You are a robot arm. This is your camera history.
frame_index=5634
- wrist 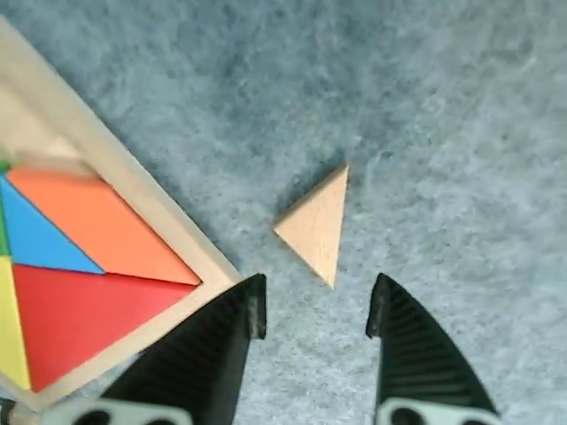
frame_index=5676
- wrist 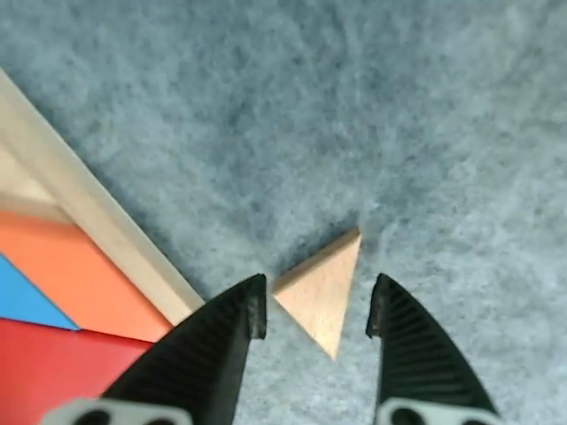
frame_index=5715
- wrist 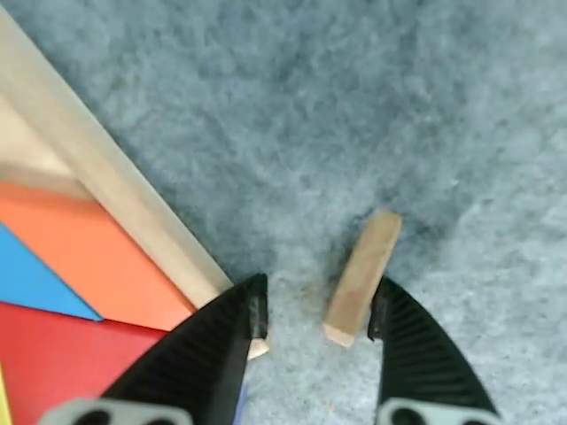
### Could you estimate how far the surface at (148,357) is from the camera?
3.4 inches

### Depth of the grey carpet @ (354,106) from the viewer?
3.7 inches

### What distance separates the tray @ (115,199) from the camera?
4.0 inches

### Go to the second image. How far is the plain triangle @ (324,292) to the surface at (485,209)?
2.2 inches

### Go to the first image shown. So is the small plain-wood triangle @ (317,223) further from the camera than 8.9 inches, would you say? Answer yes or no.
no

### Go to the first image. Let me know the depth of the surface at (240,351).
4.0 inches

